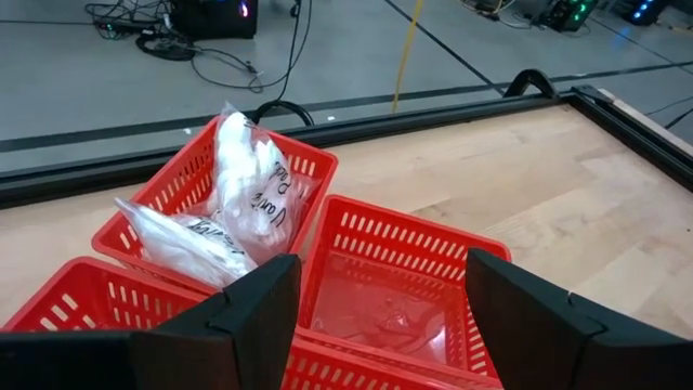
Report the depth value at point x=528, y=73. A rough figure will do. Roughly 0.62 meters.
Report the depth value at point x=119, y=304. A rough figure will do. Roughly 0.21 meters.
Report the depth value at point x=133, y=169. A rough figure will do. Roughly 0.29 meters.
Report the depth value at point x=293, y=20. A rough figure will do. Roughly 2.67 meters.
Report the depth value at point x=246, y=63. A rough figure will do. Roughly 2.10 meters.
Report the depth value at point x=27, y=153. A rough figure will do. Roughly 1.35 meters.
